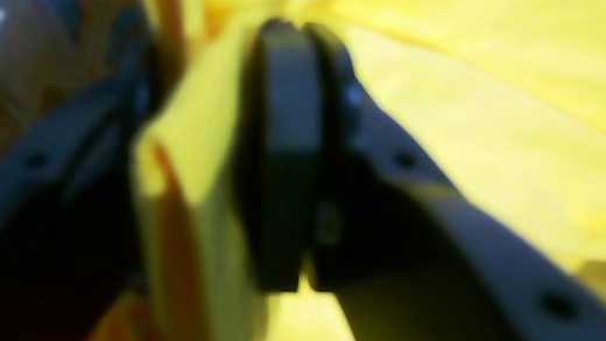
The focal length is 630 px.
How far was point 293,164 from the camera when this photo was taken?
92 millimetres

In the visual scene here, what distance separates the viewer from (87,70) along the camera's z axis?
0.458 ft

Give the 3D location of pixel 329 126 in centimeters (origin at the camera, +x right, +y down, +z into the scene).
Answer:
(0.4, -0.7, 9.7)

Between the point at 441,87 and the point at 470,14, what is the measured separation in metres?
0.023

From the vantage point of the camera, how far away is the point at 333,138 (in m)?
0.095

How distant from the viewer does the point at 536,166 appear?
0.236 meters

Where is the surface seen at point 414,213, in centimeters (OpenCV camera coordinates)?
(1.3, 0.5, 8.1)

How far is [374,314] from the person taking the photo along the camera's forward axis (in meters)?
0.095

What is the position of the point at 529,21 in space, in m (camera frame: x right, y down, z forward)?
(0.069, -0.046, 0.199)

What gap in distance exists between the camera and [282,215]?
0.317 feet

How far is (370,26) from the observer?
0.171 meters

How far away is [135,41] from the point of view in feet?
0.465

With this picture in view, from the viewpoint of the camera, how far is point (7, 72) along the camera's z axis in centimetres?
12.9
